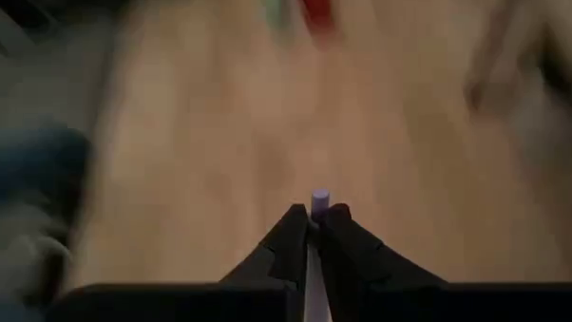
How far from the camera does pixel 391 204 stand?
283 mm

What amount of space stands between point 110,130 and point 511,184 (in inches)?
17.92

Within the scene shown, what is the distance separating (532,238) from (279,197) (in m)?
0.215

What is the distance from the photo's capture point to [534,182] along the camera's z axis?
0.261 metres

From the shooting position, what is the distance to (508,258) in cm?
24.5

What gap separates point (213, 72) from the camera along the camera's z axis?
40.0 centimetres

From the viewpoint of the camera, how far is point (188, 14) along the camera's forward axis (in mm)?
455

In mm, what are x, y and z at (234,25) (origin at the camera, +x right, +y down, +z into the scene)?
(-71, -186, 423)

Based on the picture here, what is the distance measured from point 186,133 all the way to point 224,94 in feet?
0.218

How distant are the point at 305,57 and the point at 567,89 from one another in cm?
25.6

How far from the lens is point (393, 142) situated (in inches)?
11.96

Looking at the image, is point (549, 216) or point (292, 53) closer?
point (549, 216)

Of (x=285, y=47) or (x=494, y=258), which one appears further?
(x=285, y=47)

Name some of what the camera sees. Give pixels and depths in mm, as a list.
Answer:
- thin lavender stick [318,202]: 102 mm

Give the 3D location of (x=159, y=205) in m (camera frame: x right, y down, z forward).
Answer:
(-0.143, 0.050, 0.344)

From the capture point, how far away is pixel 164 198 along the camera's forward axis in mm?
346

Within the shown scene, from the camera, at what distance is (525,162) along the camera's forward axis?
0.268 metres
